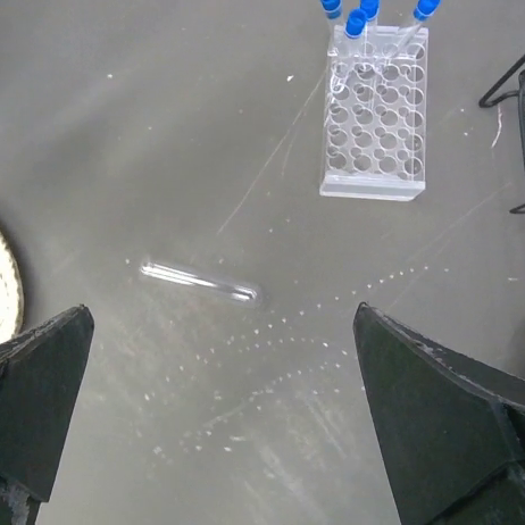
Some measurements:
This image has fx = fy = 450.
If the image were rotated 180 degrees, which side would the test tube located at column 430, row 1 be on, right or left? left
Is the test tube closer to the image's left edge than to its right edge? no
